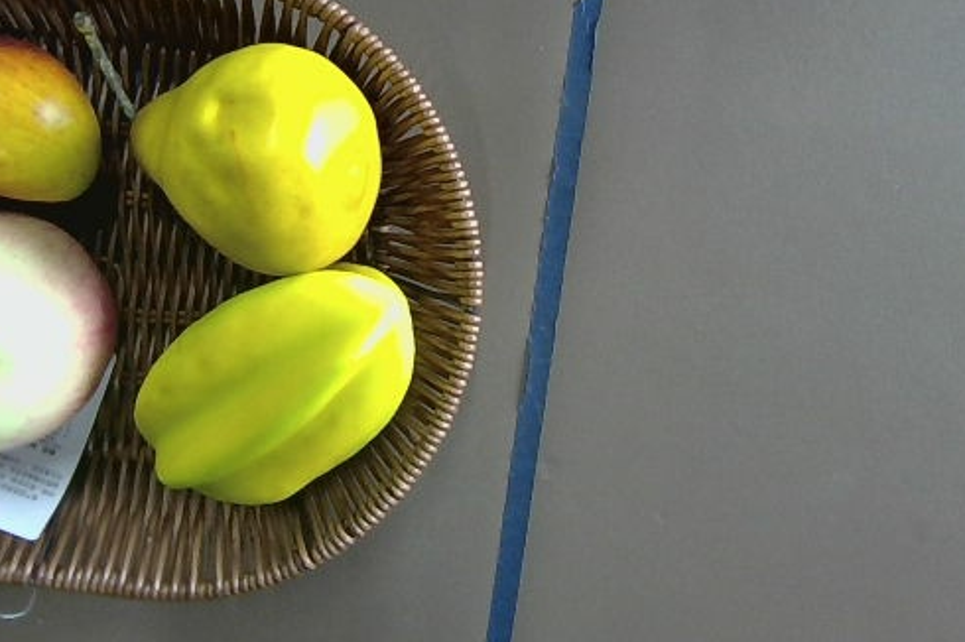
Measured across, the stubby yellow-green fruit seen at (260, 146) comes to 6.6 centimeters.
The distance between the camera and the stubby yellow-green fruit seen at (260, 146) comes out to 26.5 centimeters.
